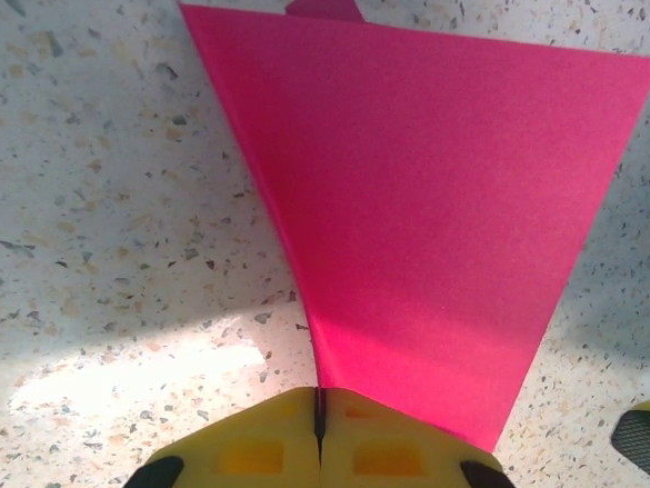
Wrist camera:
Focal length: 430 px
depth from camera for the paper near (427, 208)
9.8 centimetres
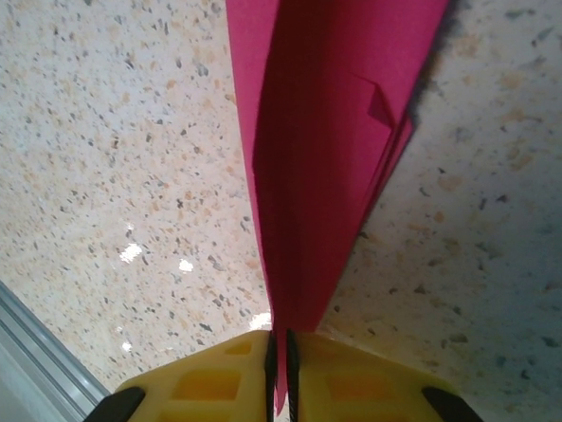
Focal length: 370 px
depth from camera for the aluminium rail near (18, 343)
27.6 centimetres
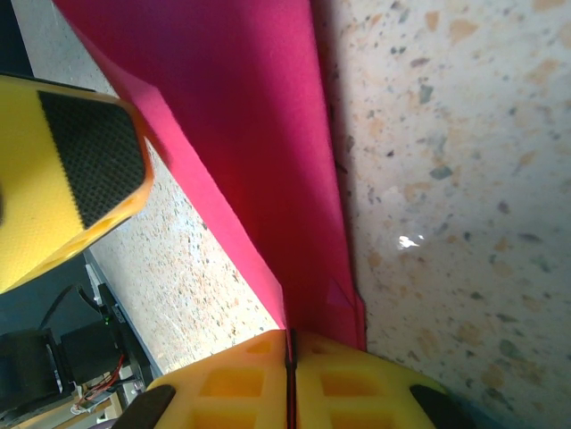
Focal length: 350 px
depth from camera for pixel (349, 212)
7.0 centimetres
